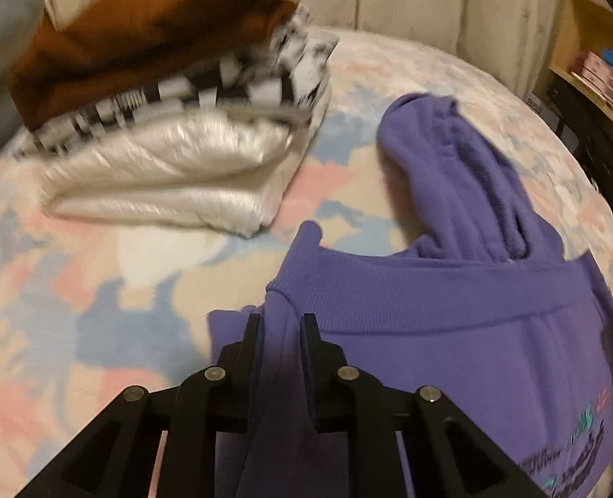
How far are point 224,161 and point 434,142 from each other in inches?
8.60

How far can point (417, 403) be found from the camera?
67mm

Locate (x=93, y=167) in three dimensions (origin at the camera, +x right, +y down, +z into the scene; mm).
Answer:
(-171, -68, 166)

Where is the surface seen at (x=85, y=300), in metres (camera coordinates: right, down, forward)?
(-0.166, 0.039, 0.155)

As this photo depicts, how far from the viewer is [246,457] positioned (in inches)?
3.84

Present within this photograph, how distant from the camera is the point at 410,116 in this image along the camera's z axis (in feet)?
0.883

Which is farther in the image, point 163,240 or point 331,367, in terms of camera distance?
point 163,240

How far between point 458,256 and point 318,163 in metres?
0.160

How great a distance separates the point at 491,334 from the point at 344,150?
0.229m

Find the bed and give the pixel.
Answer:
[48, 345]

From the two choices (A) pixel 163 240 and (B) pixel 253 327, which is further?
(A) pixel 163 240

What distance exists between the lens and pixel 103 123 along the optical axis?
15.6 centimetres

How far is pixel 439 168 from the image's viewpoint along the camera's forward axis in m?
0.235

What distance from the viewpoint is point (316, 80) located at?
19.2 centimetres

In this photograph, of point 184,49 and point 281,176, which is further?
point 281,176

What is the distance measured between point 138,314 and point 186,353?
0.046 meters

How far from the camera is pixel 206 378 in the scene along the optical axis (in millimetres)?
72

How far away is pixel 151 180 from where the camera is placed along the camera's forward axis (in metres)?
0.178
